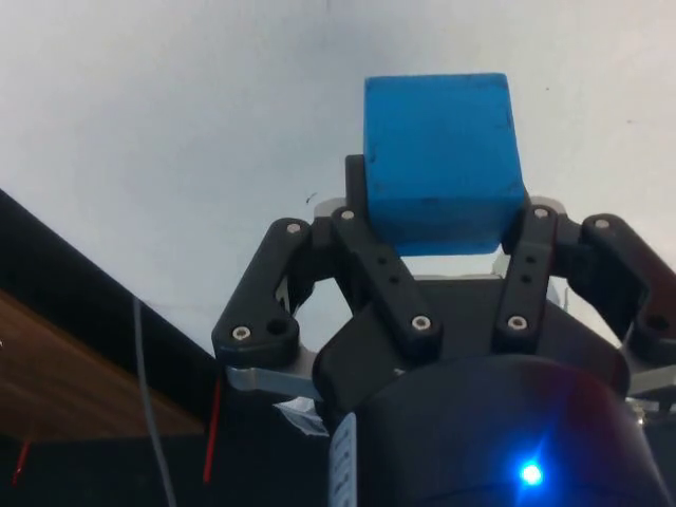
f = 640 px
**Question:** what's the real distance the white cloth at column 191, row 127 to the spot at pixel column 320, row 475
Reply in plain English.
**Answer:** 74 cm or so.

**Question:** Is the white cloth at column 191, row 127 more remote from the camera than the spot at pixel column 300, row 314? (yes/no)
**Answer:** no

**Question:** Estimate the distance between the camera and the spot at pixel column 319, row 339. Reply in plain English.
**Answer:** 71 cm.

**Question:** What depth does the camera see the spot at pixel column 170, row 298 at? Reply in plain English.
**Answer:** The depth is 64 cm.

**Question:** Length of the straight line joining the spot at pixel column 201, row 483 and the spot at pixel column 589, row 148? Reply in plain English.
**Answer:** About 89 cm.

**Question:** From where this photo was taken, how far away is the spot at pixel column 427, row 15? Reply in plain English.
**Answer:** 35 cm.

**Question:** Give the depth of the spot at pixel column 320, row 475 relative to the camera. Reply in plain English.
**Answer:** 103 cm or so.

